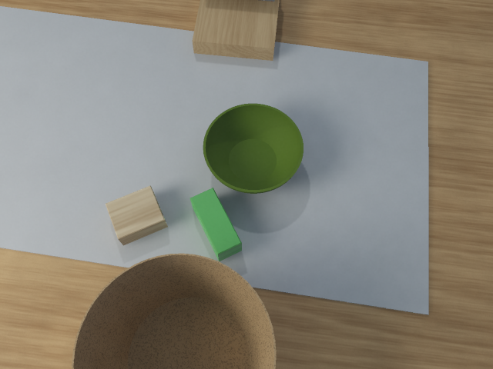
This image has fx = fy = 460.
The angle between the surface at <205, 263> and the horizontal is 86°.
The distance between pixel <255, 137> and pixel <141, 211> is 12.1 centimetres.
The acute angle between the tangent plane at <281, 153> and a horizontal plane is 42°.
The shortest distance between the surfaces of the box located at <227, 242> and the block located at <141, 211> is 2.5 centimetres.
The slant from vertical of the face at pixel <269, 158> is 90°.
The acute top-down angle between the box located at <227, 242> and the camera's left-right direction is 63°.
